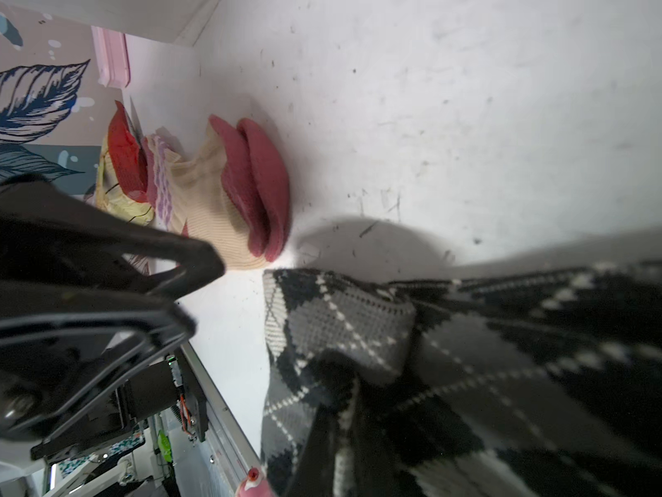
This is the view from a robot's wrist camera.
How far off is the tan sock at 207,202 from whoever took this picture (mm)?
205mm.
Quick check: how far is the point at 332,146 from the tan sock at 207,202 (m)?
0.134m.
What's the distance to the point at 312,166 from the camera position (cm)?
11.8cm.
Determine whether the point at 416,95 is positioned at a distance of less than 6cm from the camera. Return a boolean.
False
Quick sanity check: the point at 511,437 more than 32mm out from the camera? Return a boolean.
True
